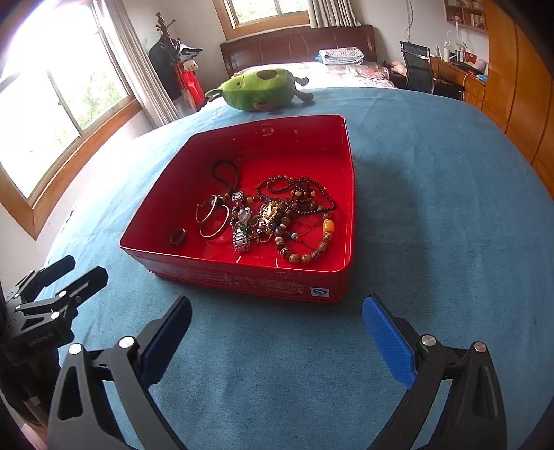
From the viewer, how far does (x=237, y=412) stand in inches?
5.56

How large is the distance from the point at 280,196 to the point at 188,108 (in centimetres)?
236.7

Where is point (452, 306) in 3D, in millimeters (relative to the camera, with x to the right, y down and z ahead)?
(172, 70, 147)

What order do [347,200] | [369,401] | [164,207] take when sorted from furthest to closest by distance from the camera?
[164,207]
[347,200]
[369,401]

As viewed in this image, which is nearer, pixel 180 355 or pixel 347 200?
pixel 180 355

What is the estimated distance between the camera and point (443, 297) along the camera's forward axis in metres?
0.15

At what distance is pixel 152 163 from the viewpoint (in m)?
0.45

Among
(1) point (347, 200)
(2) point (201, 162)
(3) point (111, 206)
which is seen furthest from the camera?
(3) point (111, 206)

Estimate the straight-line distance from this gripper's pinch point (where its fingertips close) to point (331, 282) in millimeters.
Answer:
41

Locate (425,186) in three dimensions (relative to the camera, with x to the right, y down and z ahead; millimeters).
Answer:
(201, -67, 231)

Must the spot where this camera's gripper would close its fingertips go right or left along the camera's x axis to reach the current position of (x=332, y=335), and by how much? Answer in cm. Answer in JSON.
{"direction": "right", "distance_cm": 4.8}

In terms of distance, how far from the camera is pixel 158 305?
22.2 centimetres

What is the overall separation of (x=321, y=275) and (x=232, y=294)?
111mm

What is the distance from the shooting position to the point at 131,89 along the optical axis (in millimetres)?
1278

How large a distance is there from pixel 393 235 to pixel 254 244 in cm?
15.5

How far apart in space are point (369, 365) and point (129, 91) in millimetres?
2367

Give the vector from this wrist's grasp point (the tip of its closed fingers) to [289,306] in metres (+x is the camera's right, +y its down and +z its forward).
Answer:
(0.011, 0.030, 0.064)

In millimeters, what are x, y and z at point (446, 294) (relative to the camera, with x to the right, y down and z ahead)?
(168, 58, 155)

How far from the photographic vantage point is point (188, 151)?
310 mm

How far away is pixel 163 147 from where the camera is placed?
1.619 feet

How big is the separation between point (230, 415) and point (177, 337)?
12.9cm

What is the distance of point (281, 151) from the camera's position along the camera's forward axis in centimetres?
31.7

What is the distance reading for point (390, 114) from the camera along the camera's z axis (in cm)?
34.9

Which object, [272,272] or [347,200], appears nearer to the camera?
[272,272]

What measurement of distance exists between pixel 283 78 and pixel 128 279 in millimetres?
515

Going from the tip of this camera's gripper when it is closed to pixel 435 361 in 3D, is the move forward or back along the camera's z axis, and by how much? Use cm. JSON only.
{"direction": "back", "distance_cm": 8.0}

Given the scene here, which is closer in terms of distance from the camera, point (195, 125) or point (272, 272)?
point (272, 272)
